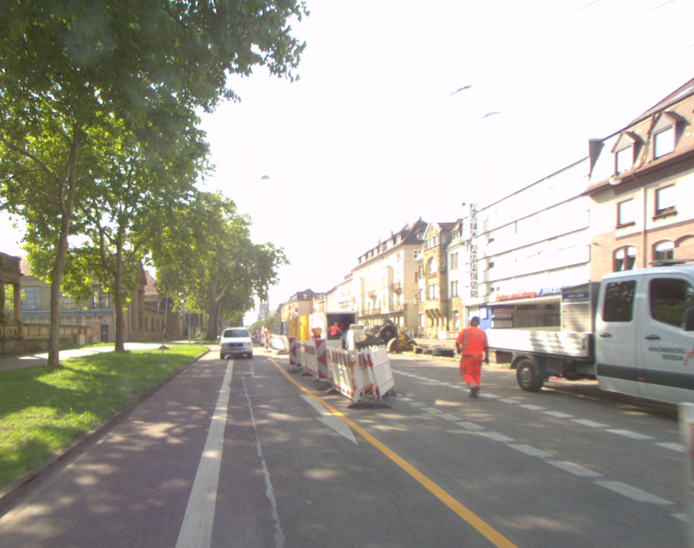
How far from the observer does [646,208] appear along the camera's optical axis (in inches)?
1488

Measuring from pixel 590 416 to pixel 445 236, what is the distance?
2310 inches

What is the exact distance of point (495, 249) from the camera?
55.1m

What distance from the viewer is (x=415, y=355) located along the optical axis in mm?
23294

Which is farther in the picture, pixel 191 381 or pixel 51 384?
pixel 191 381

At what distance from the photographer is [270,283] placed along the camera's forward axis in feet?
227

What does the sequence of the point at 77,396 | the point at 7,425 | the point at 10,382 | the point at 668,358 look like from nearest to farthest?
the point at 7,425, the point at 668,358, the point at 77,396, the point at 10,382

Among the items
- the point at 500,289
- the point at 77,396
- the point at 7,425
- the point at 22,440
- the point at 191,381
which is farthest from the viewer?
the point at 500,289

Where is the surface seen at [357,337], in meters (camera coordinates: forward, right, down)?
(28.38, 0.30, 3.91)

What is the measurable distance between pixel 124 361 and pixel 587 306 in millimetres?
17553

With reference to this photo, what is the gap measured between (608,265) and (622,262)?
0.82 meters

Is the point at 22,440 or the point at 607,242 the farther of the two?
the point at 607,242

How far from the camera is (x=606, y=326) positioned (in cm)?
873

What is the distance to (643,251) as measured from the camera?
37.7 meters

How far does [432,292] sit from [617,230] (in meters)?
29.9

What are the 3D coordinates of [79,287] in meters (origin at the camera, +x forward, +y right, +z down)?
(26.33, -17.30, 0.64)

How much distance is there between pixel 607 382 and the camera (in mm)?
8499

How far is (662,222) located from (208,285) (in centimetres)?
4613

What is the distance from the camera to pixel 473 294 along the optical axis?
186 ft

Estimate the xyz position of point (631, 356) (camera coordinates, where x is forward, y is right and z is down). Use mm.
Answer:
(8089, 4129, 1339)

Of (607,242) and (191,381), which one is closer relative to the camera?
(191,381)

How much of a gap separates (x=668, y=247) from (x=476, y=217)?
22964mm

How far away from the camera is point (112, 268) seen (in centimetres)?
2542
